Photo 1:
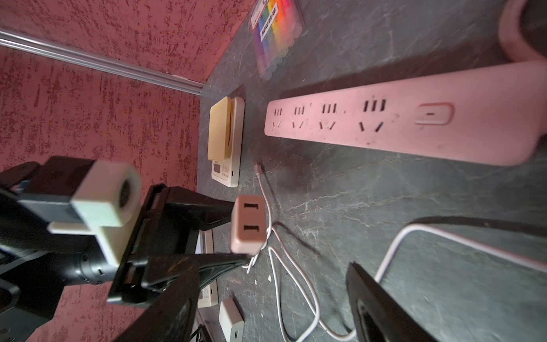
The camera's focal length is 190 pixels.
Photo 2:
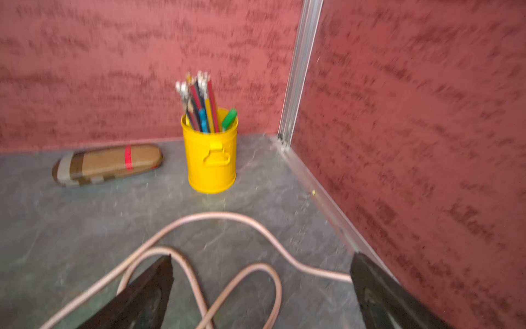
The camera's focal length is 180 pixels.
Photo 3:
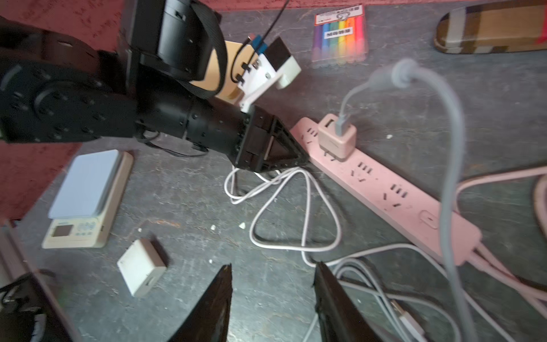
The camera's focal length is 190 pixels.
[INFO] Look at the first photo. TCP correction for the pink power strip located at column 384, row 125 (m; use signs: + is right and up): 0.079, 0.053
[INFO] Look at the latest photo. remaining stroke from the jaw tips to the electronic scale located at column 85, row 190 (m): 0.240
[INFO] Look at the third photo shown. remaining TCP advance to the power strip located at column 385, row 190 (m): 0.124
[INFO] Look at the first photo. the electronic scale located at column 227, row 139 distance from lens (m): 0.389
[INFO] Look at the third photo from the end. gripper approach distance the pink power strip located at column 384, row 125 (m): 0.070
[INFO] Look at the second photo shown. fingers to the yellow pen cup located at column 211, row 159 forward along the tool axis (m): 0.203
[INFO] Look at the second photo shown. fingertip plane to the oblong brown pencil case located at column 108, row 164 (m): 0.219
